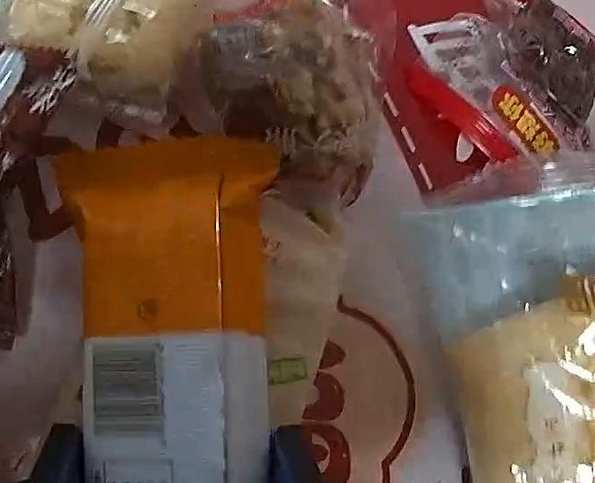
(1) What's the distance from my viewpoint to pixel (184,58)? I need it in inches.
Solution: 5.3 in.
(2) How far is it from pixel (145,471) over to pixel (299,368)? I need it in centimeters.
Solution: 4.8 cm.
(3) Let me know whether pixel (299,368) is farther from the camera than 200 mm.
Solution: No.
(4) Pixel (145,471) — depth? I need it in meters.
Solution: 0.093 m.
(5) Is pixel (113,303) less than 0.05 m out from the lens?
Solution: No.
